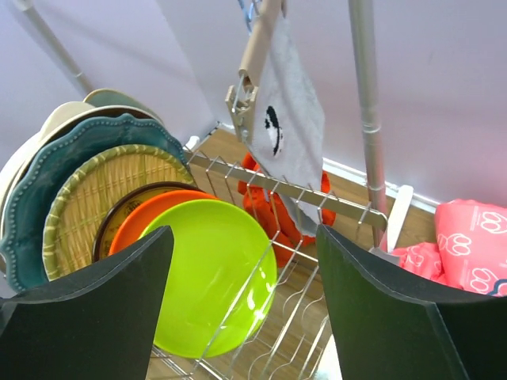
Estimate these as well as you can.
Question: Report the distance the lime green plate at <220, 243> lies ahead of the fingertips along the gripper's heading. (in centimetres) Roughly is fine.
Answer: Around 9 centimetres.

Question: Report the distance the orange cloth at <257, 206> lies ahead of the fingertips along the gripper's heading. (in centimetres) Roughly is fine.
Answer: Around 18 centimetres.

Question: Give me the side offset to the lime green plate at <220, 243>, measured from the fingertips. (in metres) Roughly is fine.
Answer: 0.03 metres to the left.

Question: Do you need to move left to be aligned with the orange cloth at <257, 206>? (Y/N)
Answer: N.

